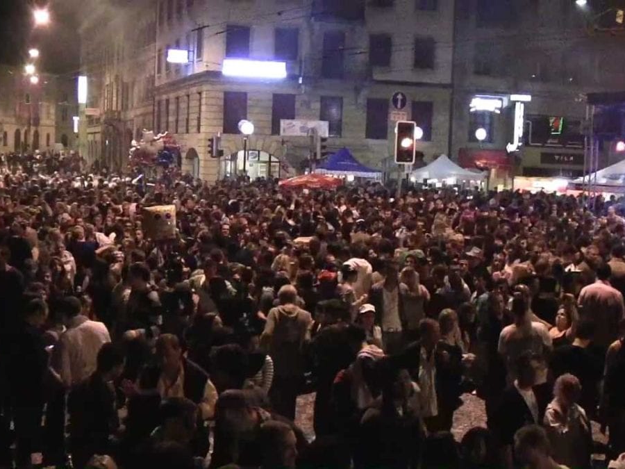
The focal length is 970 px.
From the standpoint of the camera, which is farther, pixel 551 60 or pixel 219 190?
pixel 551 60

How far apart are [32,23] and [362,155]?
31894mm

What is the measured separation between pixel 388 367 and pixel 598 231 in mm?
10923

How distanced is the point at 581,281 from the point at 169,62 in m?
44.2

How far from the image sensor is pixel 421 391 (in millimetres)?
6982

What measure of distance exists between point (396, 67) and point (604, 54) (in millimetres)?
12538

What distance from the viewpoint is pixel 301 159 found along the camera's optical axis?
151 feet

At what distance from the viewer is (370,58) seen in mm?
47745

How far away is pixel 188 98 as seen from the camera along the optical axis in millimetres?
48349

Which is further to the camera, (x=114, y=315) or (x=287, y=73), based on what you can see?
(x=287, y=73)

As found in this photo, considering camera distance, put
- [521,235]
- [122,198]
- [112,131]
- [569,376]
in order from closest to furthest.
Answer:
1. [569,376]
2. [521,235]
3. [122,198]
4. [112,131]

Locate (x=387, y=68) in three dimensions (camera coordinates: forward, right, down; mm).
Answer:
(48060, 3749, -8259)

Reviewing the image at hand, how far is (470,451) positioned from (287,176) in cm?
4085

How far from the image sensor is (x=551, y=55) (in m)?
51.4

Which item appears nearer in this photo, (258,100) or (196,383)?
(196,383)

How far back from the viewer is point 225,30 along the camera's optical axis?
148ft

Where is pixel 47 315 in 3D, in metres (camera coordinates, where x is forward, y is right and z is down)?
(7.59, -2.06, 0.63)

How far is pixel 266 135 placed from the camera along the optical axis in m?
46.2

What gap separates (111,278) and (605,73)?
47.1 meters

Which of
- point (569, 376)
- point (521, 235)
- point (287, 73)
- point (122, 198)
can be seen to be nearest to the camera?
point (569, 376)

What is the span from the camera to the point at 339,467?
5.20 metres

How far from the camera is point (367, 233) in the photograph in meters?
15.0

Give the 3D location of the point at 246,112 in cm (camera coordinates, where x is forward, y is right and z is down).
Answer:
(4597, -314, -579)
